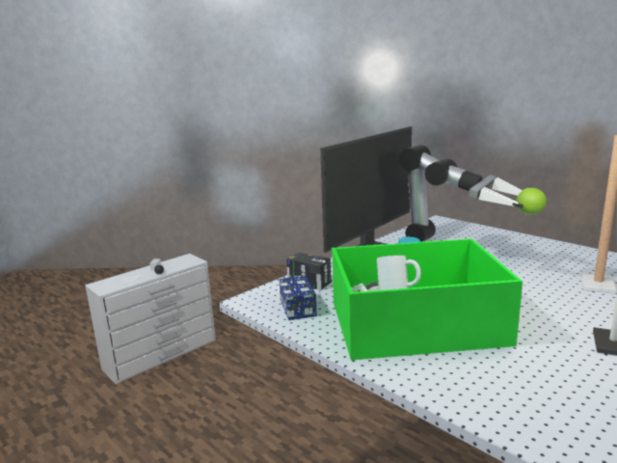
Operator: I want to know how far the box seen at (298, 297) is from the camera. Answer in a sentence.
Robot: Relative to the camera, the box seen at (298, 297) sits at a depth of 1.38 m.
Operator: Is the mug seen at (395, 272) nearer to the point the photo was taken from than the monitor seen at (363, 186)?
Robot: Yes.
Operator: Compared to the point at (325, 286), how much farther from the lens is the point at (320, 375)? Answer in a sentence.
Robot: Along the depth axis, the point at (320, 375) lies beyond the point at (325, 286) by 0.97 m.
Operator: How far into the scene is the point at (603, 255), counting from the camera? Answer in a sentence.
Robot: The point at (603, 255) appears at a camera distance of 1.48 m.
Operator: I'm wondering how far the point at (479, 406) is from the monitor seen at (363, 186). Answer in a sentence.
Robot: In the real scene, the monitor seen at (363, 186) and the point at (479, 406) are separated by 0.86 m, point to point.
